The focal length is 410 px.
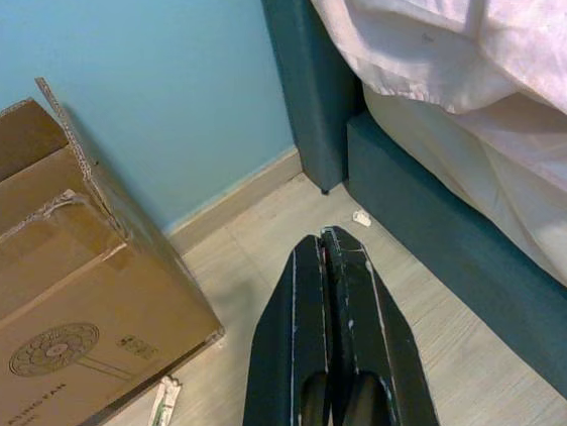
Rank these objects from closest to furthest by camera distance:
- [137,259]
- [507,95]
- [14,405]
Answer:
[507,95]
[137,259]
[14,405]

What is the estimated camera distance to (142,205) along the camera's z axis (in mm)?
688

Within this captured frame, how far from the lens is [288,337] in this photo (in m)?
0.070

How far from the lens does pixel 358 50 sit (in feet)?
1.407

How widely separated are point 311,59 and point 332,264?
0.517 m

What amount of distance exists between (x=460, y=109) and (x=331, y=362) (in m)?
0.329

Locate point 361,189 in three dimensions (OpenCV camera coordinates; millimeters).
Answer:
(142, -43, 758)

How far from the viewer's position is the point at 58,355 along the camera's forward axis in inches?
18.63

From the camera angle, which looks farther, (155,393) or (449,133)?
(155,393)

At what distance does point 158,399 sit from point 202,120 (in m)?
0.442

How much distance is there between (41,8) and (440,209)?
51.7 cm

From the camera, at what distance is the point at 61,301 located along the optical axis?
16.12 inches

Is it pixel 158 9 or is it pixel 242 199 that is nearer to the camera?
pixel 158 9

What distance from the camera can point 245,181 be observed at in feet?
2.663

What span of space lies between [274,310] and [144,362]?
0.601 meters

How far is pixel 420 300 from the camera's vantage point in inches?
27.10

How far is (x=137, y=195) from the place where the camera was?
665mm

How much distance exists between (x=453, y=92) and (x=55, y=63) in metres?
0.423

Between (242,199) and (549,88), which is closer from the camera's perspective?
(549,88)

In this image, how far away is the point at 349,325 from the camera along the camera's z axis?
0.229 ft

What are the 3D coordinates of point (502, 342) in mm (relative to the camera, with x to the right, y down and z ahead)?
(333, 197, 629)

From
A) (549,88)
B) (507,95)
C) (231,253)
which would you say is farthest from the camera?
(231,253)

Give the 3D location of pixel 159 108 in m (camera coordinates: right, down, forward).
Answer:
(-0.172, -0.146, 0.585)
